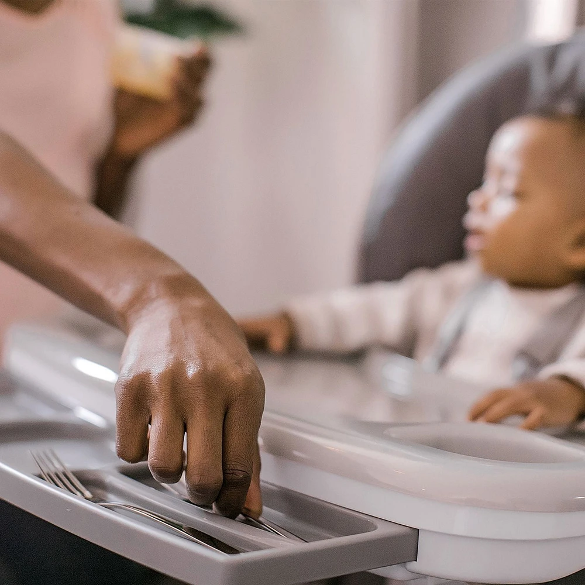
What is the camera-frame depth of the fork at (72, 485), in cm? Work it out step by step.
Edges: (35, 451), (229, 554)
Actual size across the line of sight ≈ 12.2 cm
Apparent size = sqrt((229 - 35)^2 + (554 - 451)^2) = 220 px
Focal length ≈ 1550 px
Depth = focal length * actual size / apparent size = 1550 * 12.2 / 220 = 86.0 cm
